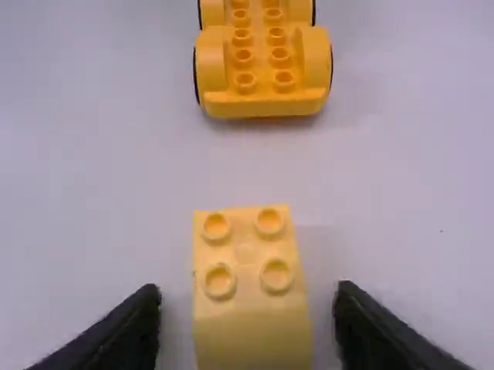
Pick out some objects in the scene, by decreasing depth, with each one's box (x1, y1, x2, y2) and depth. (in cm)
yellow toy car base: [194, 0, 333, 118]; 12.7 cm
yellow toy brick: [193, 205, 313, 370]; 7.7 cm

